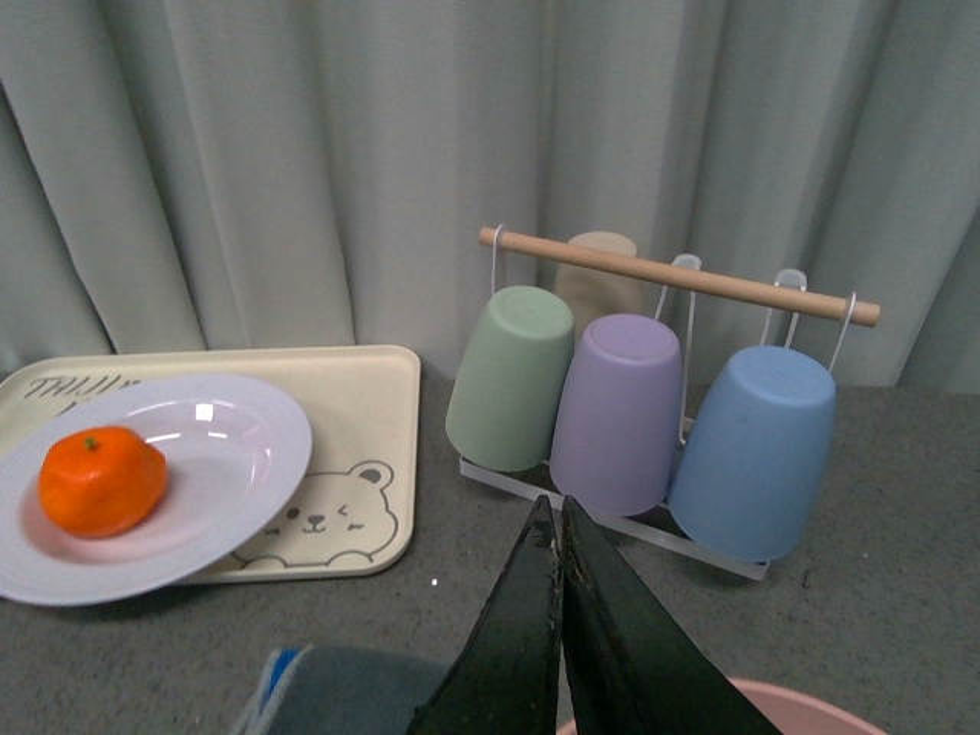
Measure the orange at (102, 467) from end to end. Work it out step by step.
Real size ~ 7.4 cm
Endpoints: (102, 427), (102, 536)
Apparent size = 536 - 427 = 109 px
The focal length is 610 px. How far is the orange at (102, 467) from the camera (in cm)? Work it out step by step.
Distance = focal length * real size / apparent size = 610 * 7.4 / 109 = 41.4 cm
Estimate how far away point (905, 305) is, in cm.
54.8
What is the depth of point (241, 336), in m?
0.59
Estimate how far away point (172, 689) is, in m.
0.34
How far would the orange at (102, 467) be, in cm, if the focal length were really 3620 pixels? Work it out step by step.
Distance = focal length * real size / apparent size = 3620 * 7.4 / 109 = 245.8 cm
